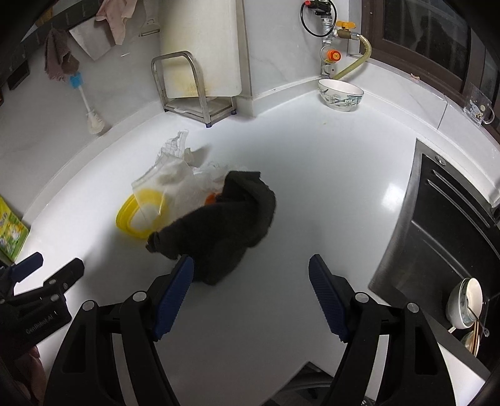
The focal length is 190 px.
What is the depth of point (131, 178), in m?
0.287
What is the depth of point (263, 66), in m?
0.308
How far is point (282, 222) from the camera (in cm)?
21.7
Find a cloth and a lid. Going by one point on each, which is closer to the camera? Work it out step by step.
Cloth: pixel (225, 222), depth ≈ 15.4 cm
Lid: pixel (137, 214), depth ≈ 23.9 cm
Compare the depths: 15.4 < 23.9
Answer: cloth
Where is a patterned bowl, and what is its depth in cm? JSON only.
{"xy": [341, 94], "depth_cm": 32.9}
